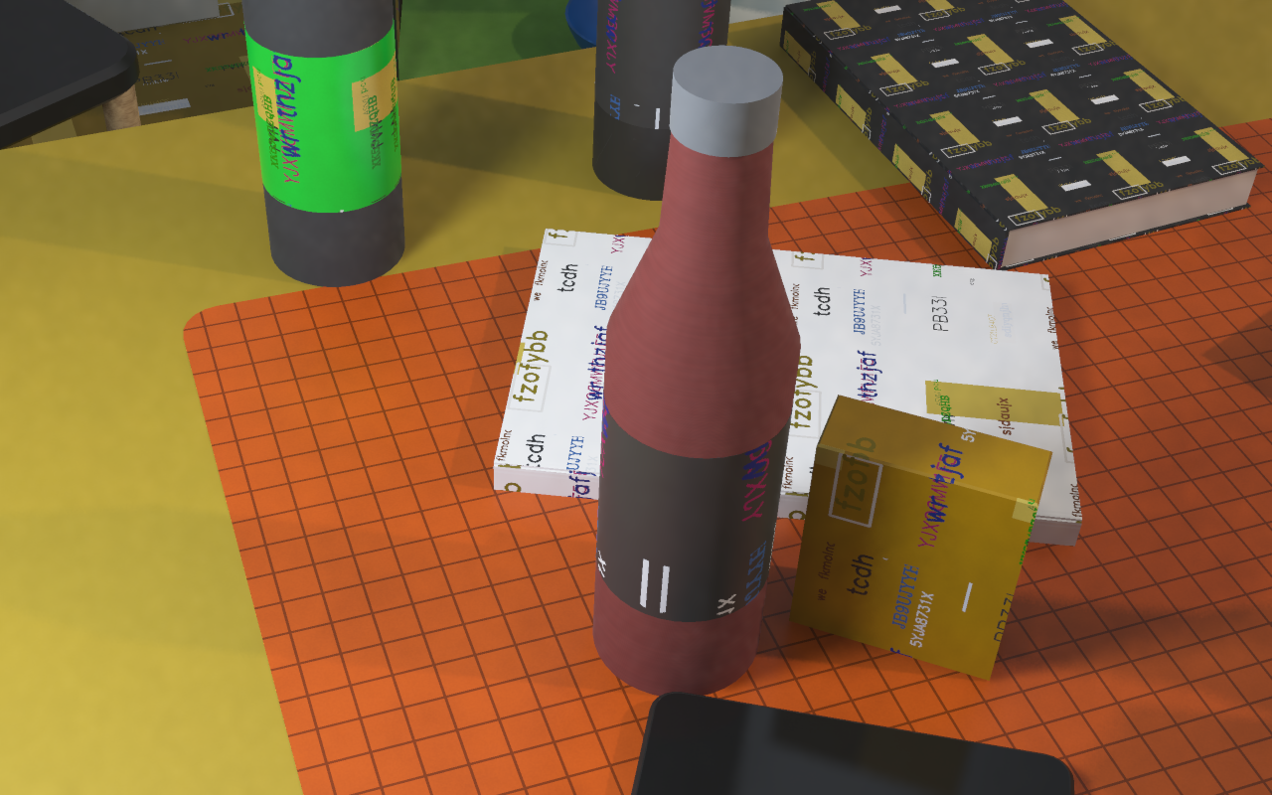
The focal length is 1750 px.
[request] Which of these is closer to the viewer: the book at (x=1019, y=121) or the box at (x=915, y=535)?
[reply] the box
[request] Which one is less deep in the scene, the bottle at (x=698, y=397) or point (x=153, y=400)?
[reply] the bottle at (x=698, y=397)
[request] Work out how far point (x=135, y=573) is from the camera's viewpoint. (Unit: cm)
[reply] about 63.9 cm
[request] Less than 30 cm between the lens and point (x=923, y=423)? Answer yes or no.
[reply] no
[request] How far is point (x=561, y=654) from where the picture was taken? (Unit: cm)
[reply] about 62.0 cm
